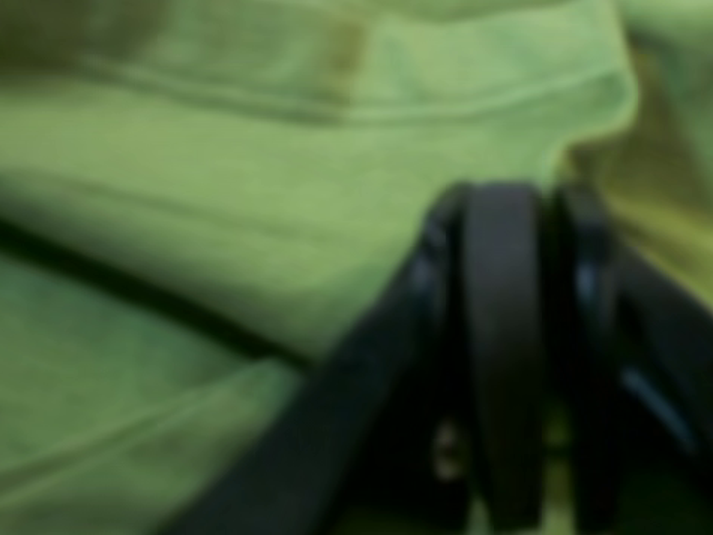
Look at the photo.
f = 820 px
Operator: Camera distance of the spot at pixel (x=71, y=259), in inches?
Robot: It's roughly 5.8 in from the lens.
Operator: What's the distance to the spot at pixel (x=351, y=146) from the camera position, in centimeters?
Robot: Looks like 14.0 cm.
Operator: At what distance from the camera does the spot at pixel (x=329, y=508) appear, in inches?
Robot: Looks like 2.7 in.
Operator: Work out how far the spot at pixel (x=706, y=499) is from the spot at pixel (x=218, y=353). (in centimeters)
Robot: Roughly 9.0 cm.
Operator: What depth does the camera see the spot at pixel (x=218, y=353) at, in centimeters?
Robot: It's 14.1 cm away.
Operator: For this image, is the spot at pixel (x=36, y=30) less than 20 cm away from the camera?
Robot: Yes.
